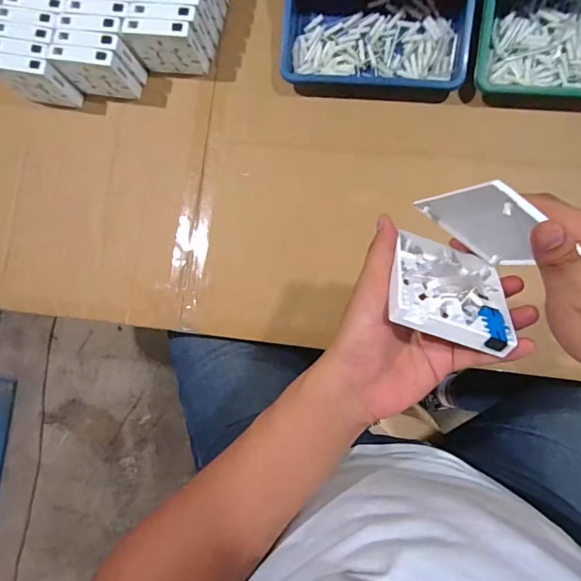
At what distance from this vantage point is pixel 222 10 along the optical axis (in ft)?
1.913

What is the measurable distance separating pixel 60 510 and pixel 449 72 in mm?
1552

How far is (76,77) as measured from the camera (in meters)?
0.586

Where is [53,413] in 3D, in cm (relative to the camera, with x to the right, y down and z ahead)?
(-71.6, 37.0, 133.5)

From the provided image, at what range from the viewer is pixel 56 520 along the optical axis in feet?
4.473

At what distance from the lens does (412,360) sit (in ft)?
1.050

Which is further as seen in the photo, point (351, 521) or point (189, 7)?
point (189, 7)

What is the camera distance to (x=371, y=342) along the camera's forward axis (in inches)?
11.49

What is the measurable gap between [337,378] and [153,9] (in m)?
0.515

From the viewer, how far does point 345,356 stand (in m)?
0.296

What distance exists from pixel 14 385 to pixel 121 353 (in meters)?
0.368

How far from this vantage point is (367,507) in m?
0.334

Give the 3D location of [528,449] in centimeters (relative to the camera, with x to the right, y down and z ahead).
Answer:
(27.4, 18.2, 49.1)

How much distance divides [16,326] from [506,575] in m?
1.581

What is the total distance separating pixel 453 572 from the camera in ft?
0.881

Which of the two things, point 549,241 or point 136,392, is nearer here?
point 549,241

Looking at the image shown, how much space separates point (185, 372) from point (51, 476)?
1.068 meters

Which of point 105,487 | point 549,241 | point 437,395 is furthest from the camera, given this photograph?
point 105,487

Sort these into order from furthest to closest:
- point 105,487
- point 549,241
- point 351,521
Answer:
1. point 105,487
2. point 351,521
3. point 549,241

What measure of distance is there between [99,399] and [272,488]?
3.976ft

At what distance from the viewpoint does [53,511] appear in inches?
53.82

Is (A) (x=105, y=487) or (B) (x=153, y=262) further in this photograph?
(A) (x=105, y=487)

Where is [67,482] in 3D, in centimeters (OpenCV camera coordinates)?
(-67.3, 58.0, 134.5)
